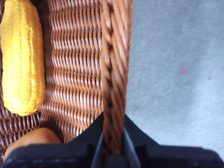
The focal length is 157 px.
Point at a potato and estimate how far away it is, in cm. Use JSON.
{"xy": [31, 139], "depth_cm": 20.1}
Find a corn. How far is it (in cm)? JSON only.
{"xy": [21, 57], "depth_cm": 18.9}
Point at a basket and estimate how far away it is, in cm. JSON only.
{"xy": [113, 63], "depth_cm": 9.0}
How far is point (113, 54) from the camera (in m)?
0.090
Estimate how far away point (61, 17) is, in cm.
19.3
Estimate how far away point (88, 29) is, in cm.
17.5
